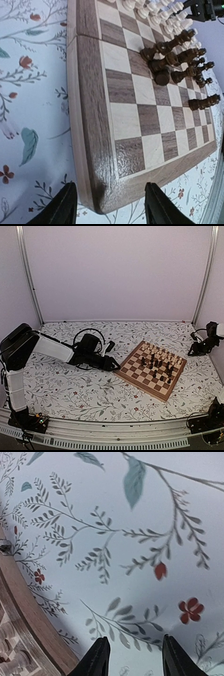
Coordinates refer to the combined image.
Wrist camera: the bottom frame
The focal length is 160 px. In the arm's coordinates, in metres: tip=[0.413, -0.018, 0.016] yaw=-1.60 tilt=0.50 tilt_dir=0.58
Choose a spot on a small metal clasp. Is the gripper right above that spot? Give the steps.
Small metal clasp: at (2, 545)
Where the gripper would land: (139, 637)
Error right in the picture ≈ -0.144 m
Error up in the picture ≈ 0.072 m
Picture right, in the arm's axes = (cos(yaw), sin(yaw)) = (cos(-1.60), sin(-1.60)) = (-0.029, -1.000)
Picture up, in the arm's axes = (-sin(yaw), cos(yaw)) = (1.000, -0.029)
Move = error right · picture right + error up · picture up = -0.144 · (-0.029, -1.000) + 0.072 · (1.000, -0.029) = (0.076, 0.142) m
Goal = tip + move = (0.413, -0.018) + (0.076, 0.142) = (0.489, 0.124) m
Distance to move = √(0.076² + 0.142²) = 0.161 m
Lined up (within 0.02 m)? 0.161 ≥ 0.02, so no
